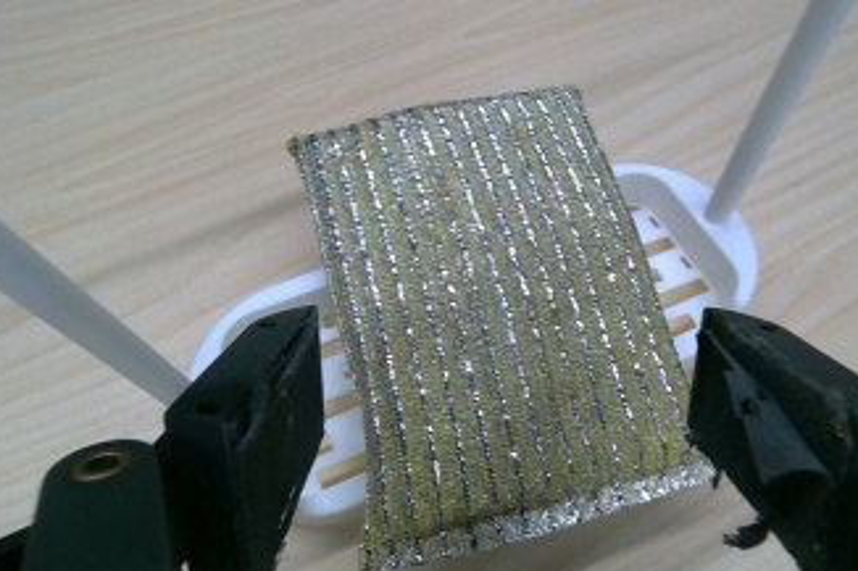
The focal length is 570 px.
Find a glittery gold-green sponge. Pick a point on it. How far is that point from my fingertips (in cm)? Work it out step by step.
Where the fingertips would meet: pixel (506, 354), depth ≈ 11.4 cm
Glittery gold-green sponge: pixel (509, 348), depth ≈ 14.3 cm
Ahead = object depth - fingertip depth = 14.3 - 11.4 = 2.9 cm
Right of the fingertips ≈ 0.3 cm
Down from the fingertips ≈ 0.1 cm
Distance = sqrt(ahead^2 + right^2 + down^2) = sqrt(2.9^2 + 0.3^2 + 0.1^2) = 2.9 cm
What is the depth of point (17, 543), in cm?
6.2
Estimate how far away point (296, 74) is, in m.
0.24
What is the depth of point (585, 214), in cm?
15.6
